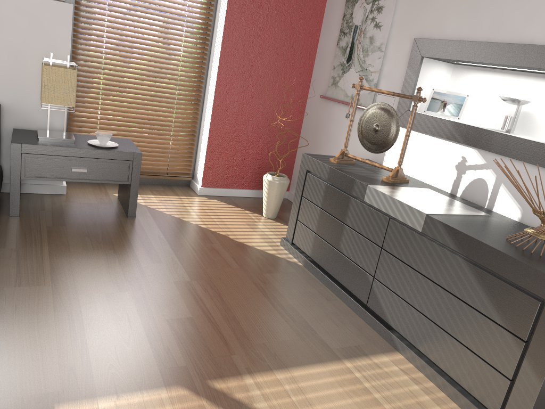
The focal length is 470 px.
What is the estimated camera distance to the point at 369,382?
1.80 m

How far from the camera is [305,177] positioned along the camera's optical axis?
9.18ft

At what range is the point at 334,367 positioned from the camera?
185 cm

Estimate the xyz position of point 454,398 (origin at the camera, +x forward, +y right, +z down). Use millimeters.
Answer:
(1775, 683, 730)

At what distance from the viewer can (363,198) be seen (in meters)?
2.31

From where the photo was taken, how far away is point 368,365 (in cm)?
191

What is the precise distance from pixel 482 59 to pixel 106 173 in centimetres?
217

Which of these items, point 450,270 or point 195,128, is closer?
point 450,270

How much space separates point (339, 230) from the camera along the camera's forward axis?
2.48 metres

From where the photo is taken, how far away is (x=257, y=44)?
3524 millimetres

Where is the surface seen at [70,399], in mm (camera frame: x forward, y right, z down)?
(1444, -618, 597)

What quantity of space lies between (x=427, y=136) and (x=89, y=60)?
7.48 feet

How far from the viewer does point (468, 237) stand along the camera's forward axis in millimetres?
1764

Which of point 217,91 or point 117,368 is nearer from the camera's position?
point 117,368

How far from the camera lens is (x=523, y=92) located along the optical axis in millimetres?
2454

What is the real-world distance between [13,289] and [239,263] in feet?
3.64

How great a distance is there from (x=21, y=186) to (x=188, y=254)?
128 cm

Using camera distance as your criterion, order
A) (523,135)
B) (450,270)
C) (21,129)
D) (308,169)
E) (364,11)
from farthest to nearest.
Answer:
(364,11)
(21,129)
(308,169)
(523,135)
(450,270)

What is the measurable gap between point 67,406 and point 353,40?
2843mm

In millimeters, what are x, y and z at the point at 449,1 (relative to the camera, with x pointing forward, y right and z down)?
(2585, 969, -1109)

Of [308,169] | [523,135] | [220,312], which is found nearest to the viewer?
[220,312]

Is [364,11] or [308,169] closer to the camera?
[308,169]

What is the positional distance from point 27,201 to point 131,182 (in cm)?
66
